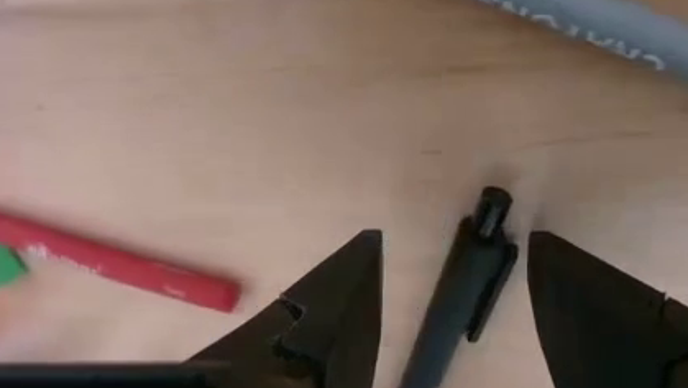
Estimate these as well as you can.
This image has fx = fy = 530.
Operator: Determine whether the red crayon near (105,260) is positioned at a distance of less than 300 millimeters from the camera.
Robot: yes
Operator: Let me know the depth of the pen near (449,329). I need it in millimeters.
Robot: approx. 121 millimeters
Operator: Please estimate how far the red crayon near (105,260) lies from the grey crayon near (637,17). I need it in millimeters.
Robot: approx. 143 millimeters
